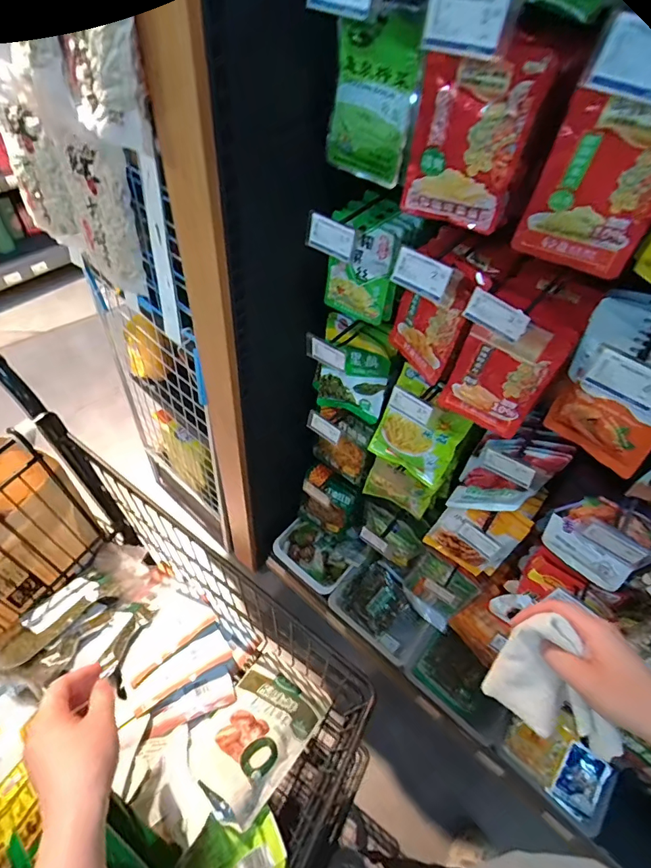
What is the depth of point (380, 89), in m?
0.501
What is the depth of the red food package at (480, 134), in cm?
47.2
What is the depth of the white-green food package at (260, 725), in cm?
55.7
